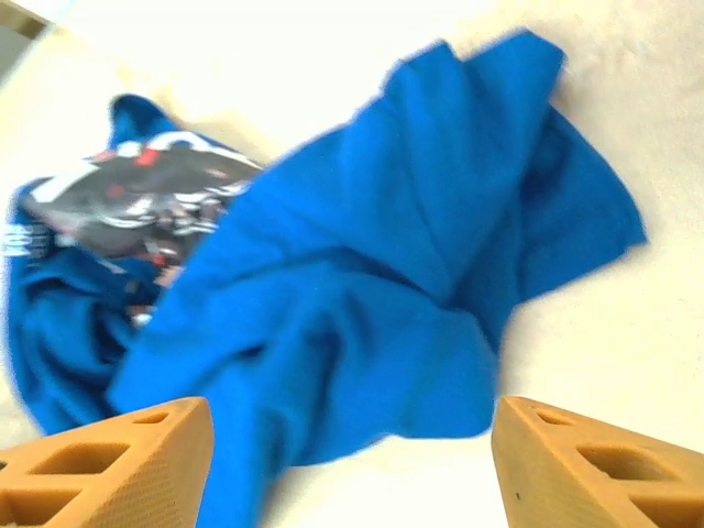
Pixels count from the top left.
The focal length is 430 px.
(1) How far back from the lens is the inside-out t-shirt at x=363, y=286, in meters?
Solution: 0.175 meters
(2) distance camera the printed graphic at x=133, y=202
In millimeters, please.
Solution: 244 millimeters
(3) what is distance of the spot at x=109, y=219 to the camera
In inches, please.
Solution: 9.8 inches
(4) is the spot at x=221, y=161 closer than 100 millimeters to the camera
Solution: Nope
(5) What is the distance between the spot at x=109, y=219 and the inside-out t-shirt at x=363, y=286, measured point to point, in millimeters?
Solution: 165 millimeters
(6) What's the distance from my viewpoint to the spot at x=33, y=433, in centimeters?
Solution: 41.2 centimeters
